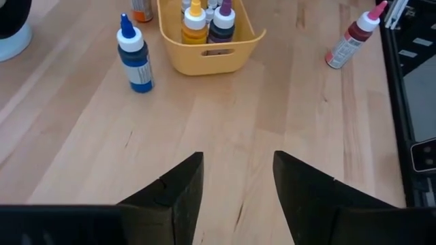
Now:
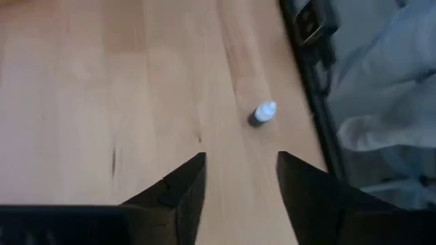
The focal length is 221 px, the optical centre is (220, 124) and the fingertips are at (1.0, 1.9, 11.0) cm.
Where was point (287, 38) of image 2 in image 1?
[398, 160]
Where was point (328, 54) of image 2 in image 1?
out of view
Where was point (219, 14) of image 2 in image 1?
[343, 122]
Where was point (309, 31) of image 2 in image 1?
[429, 164]
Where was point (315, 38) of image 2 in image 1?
[433, 172]
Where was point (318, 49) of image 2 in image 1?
[431, 181]
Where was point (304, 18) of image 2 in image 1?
[426, 151]
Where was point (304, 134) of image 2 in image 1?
out of view
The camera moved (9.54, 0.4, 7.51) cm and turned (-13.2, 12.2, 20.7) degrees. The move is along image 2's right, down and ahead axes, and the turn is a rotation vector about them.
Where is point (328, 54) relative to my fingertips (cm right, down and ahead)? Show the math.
Same point in image 1: out of view, so can't triangulate
Depth ~ 26.3 cm
Right of the camera ~ 13.0 cm
Down from the camera ~ -8.5 cm
From the fingertips = (right, down, depth) - fingertips = (13.0, -8.5, 26.3) - (1.0, 1.9, 11.0) = (12.0, -10.4, 15.3) cm
Between the fingers? no
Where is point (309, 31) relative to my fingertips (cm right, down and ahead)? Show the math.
Same point in image 1: (429, 164)
Lens distortion: small
Without the rotation = (429, 164) rotated by (13.2, -12.2, -20.7) degrees = (350, 53)
Shift in x = 350 - 309 = 41 px
Pixels from centre = 350 - 220 = 130 px
Depth = (focal length * move right - pixels from centre * move ahead) / shift = (221 * 9.54 - 130 * 7.51) / 41 = (2108.34 - 976.3) / 41 = 1132.04 / 41 = 27.6 cm
Right of the camera ~ 11.3 cm
Down from the camera ~ -11.8 cm
From the fingertips = (right, down, depth) - fingertips = (11.3, -11.8, 27.6) - (1.0, 1.9, 11.0) = (10.3, -13.7, 16.6) cm
Between the fingers? no
